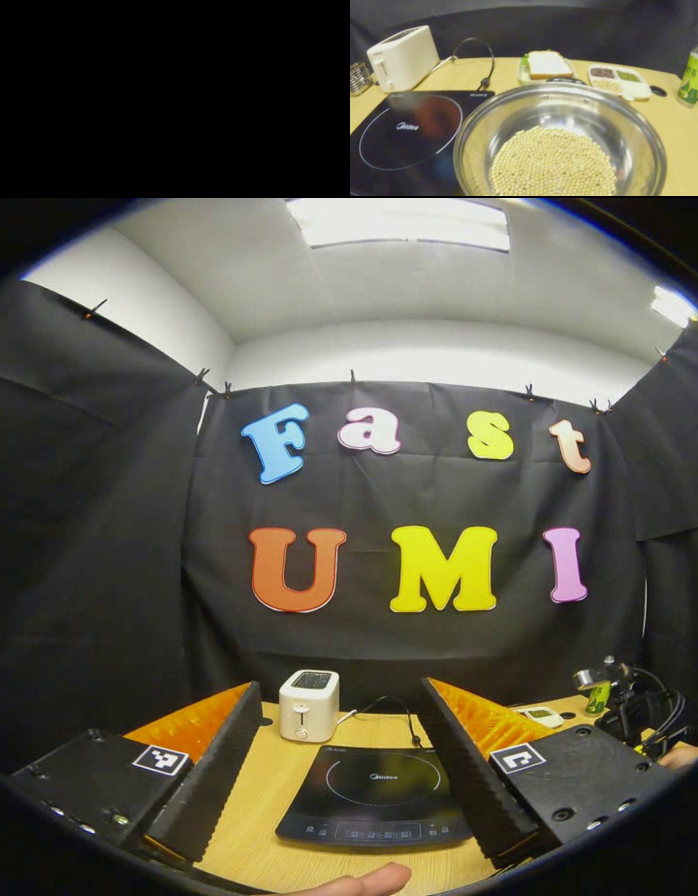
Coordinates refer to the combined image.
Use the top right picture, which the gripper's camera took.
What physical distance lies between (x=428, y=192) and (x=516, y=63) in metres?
0.507

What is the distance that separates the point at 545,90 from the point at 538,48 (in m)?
0.437

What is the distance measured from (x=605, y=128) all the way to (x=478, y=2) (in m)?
0.622

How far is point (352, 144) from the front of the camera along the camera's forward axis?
0.279m

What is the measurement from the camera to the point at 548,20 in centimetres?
69.8

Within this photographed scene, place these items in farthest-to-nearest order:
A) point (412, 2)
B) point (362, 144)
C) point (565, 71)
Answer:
point (412, 2), point (565, 71), point (362, 144)

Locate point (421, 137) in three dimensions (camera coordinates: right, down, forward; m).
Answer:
(-0.162, 0.067, 0.300)

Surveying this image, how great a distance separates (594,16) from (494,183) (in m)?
0.686

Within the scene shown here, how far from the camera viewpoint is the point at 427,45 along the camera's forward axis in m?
0.606

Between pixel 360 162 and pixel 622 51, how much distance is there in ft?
2.825

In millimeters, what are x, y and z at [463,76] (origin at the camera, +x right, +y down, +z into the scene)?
(-171, -72, 587)

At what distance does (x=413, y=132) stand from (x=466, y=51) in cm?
53.2

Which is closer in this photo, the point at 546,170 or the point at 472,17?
the point at 546,170

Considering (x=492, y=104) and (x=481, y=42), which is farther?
(x=481, y=42)

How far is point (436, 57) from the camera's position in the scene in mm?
669

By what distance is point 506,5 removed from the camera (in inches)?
26.60

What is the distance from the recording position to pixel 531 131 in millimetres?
349

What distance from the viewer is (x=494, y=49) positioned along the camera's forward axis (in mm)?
765

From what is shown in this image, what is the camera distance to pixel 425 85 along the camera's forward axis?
563mm

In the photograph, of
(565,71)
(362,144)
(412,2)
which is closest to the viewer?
(362,144)

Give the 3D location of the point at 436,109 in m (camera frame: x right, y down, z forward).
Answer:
(-0.159, 0.021, 0.363)

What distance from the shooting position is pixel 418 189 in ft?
0.703

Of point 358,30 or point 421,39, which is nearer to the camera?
point 421,39
